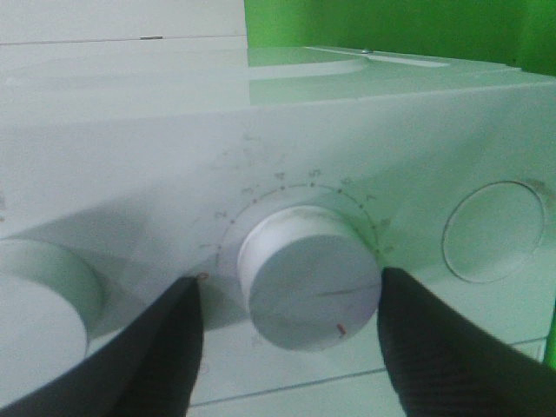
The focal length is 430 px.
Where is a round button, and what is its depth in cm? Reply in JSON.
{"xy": [493, 229], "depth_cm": 13.2}
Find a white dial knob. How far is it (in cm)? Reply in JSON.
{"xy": [308, 278], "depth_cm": 11.0}
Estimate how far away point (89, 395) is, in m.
0.062
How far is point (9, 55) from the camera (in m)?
0.661
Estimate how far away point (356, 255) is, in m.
0.109
